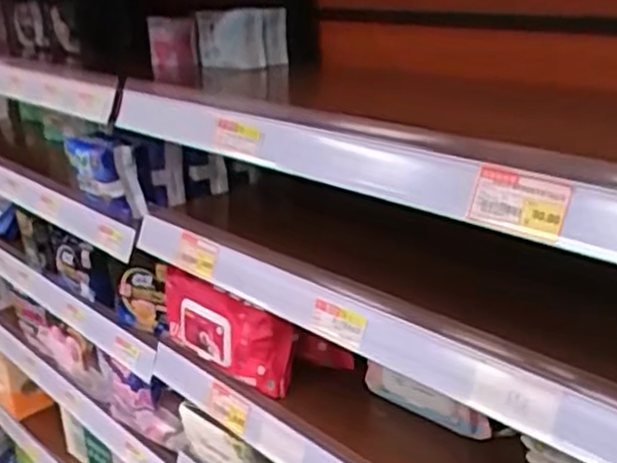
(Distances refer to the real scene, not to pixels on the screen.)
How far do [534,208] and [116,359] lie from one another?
2.320ft

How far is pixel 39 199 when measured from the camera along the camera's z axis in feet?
3.391

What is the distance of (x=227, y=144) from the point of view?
25.71 inches

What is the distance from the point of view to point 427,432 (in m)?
0.771

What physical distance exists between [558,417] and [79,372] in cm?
87.8

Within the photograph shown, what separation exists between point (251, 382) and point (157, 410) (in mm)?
259

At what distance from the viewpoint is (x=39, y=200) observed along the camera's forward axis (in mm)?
1033

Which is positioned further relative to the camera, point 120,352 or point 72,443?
point 72,443

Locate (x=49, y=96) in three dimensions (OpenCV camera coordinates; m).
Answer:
(-0.306, -0.160, 0.887)

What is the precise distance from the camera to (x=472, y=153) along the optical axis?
482 millimetres

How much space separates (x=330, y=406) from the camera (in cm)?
88.5

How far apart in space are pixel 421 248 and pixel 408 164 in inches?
6.01

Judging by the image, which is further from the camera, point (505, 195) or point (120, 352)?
point (120, 352)

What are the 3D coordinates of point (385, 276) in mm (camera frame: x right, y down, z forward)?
(77, 46, 738)

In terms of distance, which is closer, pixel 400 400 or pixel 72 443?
pixel 400 400

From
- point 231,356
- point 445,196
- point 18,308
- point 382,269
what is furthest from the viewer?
point 18,308

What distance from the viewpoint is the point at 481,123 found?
734 millimetres

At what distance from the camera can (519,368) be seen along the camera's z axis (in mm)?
522

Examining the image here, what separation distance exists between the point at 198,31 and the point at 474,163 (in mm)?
501

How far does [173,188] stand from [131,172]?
57 millimetres

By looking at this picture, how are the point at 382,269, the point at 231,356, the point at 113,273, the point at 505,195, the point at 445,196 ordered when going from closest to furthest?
the point at 505,195
the point at 445,196
the point at 382,269
the point at 231,356
the point at 113,273

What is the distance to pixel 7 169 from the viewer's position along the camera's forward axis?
111.8cm

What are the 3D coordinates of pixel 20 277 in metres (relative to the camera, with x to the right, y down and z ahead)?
(-0.467, 0.075, 1.216)
